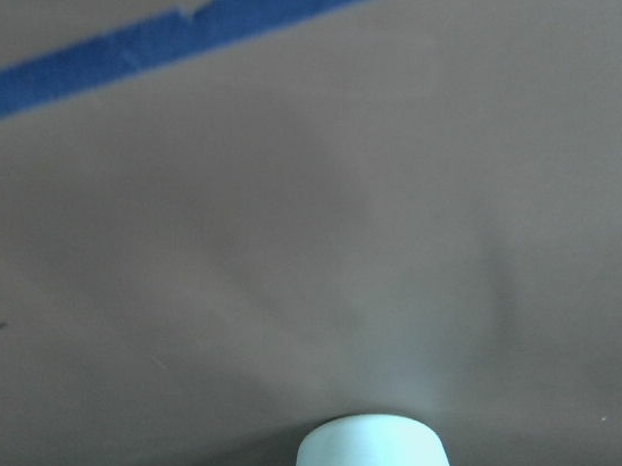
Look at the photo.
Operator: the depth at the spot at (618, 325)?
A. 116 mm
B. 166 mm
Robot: B.
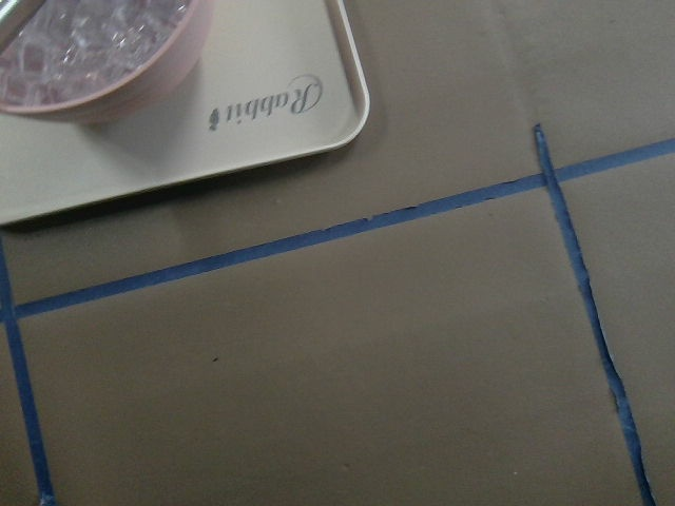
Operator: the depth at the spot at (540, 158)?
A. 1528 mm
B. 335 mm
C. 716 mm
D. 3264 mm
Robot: B.
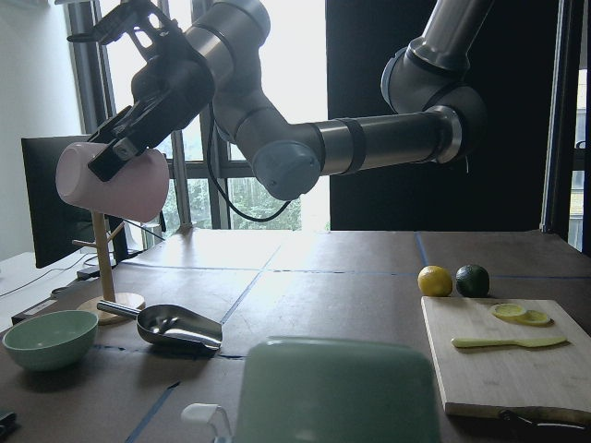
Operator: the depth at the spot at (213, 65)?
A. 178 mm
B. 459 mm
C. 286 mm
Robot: B.
